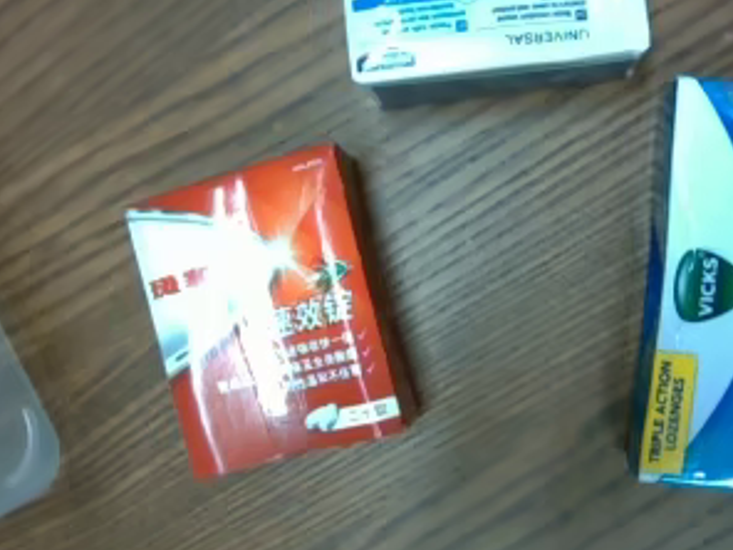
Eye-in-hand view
1. How wide is the red cardboard box at [283, 375] from the gripper's point of view? Roughly is fine.
0.07m.
2. Depth of the red cardboard box at [283, 375] from the viewer? Roughly is fine.
0.24m.
